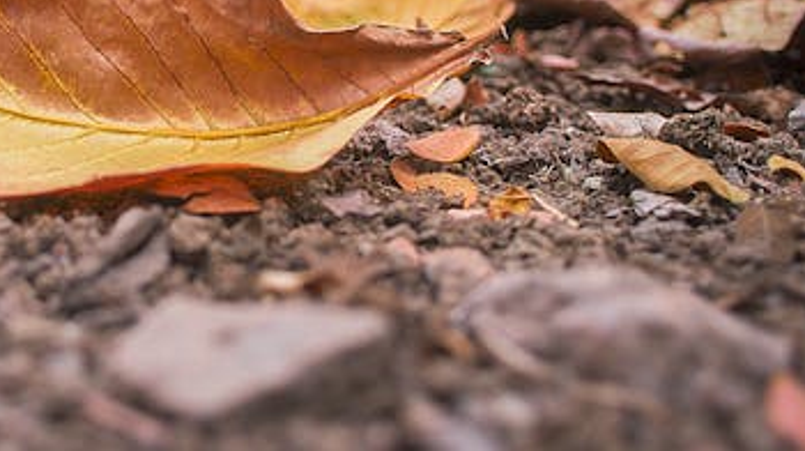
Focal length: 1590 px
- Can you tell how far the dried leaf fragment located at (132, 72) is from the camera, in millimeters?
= 394
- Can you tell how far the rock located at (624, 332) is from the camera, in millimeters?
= 300
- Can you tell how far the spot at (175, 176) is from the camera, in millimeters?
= 381
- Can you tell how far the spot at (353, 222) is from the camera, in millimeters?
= 387
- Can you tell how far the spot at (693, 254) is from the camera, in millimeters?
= 367
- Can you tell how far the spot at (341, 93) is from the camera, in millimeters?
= 403
